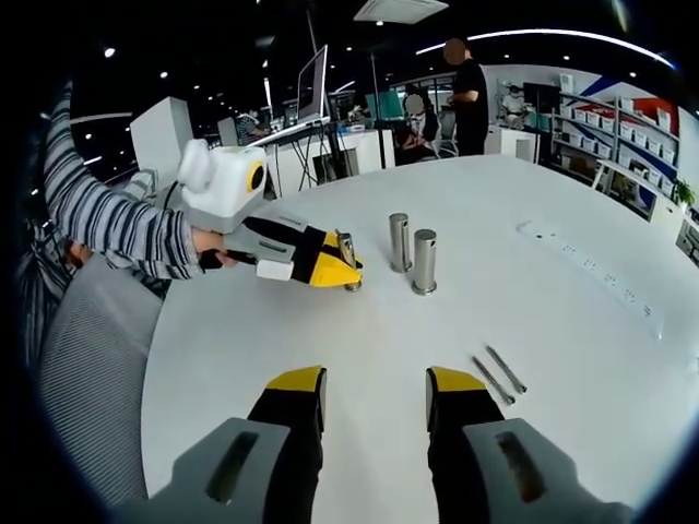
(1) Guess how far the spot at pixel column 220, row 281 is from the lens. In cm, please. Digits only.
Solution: 29.8
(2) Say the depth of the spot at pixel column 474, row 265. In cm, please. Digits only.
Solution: 25.4
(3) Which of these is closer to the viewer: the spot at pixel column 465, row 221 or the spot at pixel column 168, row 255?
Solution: spot at pixel column 168, row 255
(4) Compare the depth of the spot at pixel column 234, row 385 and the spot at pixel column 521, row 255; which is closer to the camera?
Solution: spot at pixel column 234, row 385
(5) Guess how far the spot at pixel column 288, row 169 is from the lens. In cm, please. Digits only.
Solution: 184.5
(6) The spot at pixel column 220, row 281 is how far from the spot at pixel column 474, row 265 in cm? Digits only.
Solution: 35.1
